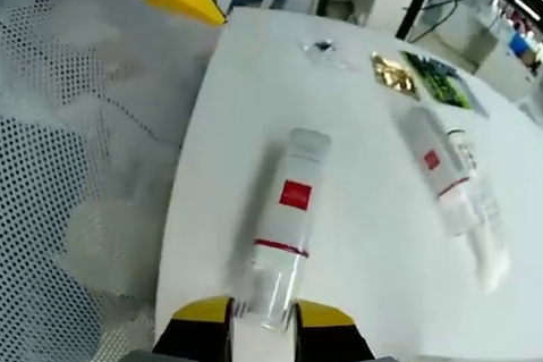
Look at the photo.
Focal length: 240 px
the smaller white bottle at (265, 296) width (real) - 2.6 cm.
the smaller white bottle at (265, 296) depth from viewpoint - 10.8 cm.
